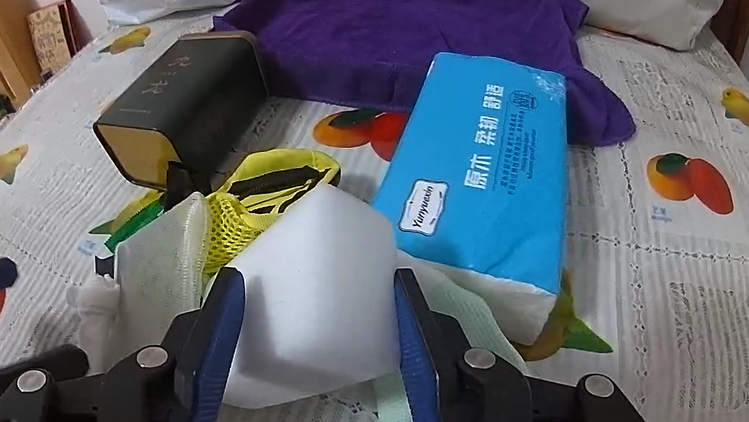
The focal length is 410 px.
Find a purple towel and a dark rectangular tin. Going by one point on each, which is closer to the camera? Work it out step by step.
Purple towel: pixel (402, 39), depth ≈ 37.1 cm
Dark rectangular tin: pixel (187, 113), depth ≈ 25.1 cm
Depths: 25.1 < 37.1
Closer to the camera: dark rectangular tin
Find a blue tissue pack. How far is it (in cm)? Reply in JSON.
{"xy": [482, 160], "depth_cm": 17.7}
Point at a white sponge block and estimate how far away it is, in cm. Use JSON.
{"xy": [315, 288], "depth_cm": 11.3}
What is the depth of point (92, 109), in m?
0.401
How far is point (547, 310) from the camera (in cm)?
14.2
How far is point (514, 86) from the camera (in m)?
0.209
